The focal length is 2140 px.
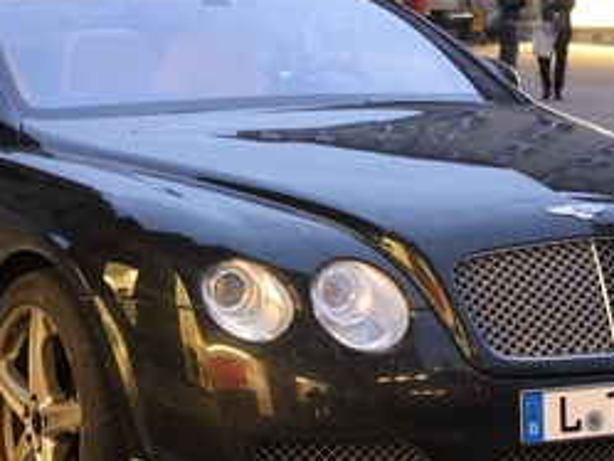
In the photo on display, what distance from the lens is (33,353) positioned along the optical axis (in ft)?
17.4

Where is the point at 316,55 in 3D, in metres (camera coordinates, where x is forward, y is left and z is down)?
(6.38, -0.03, -0.52)

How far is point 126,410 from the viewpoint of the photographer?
4.93 metres

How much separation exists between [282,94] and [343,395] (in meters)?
1.64

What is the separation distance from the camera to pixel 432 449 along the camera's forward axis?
474 centimetres

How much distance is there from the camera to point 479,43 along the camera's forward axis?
40.4m

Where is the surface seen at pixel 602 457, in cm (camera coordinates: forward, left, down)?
(488, -68, 52)

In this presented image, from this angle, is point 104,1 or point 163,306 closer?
point 163,306

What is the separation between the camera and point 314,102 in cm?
610

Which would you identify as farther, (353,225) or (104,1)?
(104,1)

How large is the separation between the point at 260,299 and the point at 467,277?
47 cm

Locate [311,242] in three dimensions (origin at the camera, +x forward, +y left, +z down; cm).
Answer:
(478, -1, 3)

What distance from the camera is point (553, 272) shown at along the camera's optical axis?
4.85 m

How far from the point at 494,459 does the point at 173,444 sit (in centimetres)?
72

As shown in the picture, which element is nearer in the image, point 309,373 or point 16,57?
point 309,373

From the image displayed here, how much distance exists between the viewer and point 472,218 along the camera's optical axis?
4.88 m

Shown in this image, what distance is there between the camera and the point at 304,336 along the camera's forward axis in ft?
15.4

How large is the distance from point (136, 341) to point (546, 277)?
3.10 ft

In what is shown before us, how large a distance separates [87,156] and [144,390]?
86 cm

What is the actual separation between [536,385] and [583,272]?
0.31 metres

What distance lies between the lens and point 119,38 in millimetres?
6228
